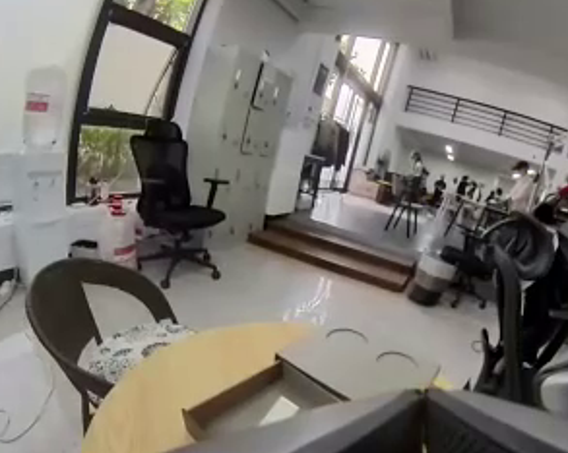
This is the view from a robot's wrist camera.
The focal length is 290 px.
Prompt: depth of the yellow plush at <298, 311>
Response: yellow plush not found

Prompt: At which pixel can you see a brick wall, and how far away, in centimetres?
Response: no brick wall in this image

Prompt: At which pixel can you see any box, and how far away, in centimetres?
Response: <247, 392>, 43 centimetres

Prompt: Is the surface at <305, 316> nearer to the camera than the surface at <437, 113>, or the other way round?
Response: the surface at <305, 316>

